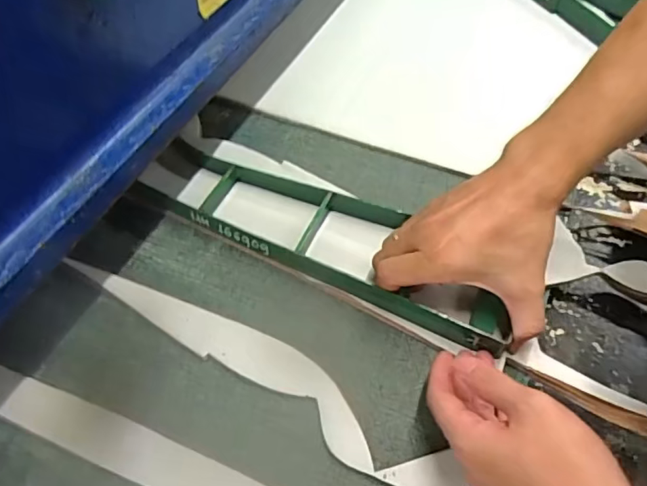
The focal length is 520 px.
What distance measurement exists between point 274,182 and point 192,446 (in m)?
0.239

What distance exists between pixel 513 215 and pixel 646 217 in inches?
9.01

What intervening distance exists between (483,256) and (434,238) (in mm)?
38

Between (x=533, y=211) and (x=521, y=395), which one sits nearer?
(x=521, y=395)

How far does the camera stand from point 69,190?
350 millimetres

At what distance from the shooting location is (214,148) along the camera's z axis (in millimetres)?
527

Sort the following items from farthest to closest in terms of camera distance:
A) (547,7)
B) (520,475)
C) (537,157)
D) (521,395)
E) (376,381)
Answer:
(547,7)
(376,381)
(537,157)
(521,395)
(520,475)

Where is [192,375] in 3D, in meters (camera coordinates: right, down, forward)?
(-0.101, 0.102, 0.399)

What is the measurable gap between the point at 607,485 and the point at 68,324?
39.1 cm

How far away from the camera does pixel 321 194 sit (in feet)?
1.562

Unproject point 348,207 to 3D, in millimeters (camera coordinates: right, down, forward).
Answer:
(23, -33, 479)

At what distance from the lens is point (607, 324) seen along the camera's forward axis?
46.7 cm

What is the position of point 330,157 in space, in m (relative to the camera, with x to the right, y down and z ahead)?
(0.007, -0.088, 0.537)

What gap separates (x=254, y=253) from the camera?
1.517ft

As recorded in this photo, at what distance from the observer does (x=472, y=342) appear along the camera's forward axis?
40.5 centimetres

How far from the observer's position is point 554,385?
0.406 metres

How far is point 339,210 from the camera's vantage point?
1.603 ft

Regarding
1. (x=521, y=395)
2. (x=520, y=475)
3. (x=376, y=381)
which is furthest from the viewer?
(x=376, y=381)

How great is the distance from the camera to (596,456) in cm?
28.1

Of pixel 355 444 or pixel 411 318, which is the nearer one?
pixel 355 444

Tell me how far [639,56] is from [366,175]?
254 millimetres

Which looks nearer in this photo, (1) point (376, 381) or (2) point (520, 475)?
(2) point (520, 475)

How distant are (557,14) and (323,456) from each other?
646 mm
